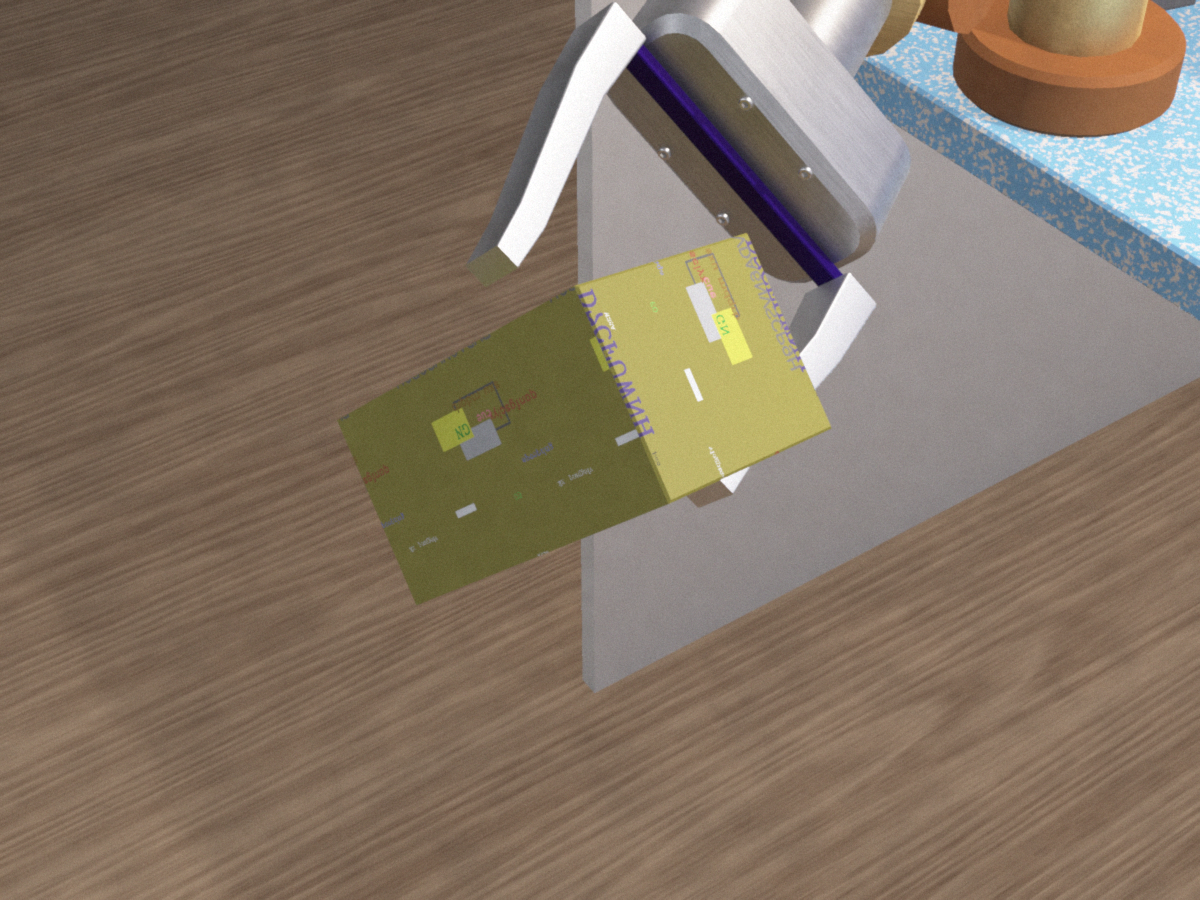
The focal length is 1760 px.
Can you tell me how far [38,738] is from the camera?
5.212 feet

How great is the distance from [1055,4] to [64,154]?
5.685ft

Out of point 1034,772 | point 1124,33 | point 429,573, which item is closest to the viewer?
point 429,573

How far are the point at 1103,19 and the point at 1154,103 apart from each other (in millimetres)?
52

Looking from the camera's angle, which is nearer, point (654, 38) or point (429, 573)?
point (429, 573)

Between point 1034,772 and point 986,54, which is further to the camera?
point 1034,772

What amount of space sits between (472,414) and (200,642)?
1.215 metres

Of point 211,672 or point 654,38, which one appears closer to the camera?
point 654,38

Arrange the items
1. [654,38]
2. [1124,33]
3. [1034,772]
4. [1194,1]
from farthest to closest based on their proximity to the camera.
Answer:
[1034,772], [1194,1], [1124,33], [654,38]

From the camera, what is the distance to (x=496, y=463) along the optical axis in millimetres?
525

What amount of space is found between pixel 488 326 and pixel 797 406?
1535 millimetres

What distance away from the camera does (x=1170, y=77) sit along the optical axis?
89.7 centimetres

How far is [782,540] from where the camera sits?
1668 millimetres

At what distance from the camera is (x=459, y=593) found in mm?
1724

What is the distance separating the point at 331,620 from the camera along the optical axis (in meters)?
1.697

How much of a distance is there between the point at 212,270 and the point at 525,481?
168.9 cm

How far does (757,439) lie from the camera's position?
513 mm

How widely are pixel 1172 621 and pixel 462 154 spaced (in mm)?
1118

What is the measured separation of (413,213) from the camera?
2.224m

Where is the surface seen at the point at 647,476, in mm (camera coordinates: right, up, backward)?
(13, -7, -485)

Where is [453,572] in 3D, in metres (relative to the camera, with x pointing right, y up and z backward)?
(-0.046, -0.039, -0.553)

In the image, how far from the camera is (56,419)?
192.3 centimetres

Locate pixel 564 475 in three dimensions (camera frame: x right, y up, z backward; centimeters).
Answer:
(-1.0, -0.7, -50.7)
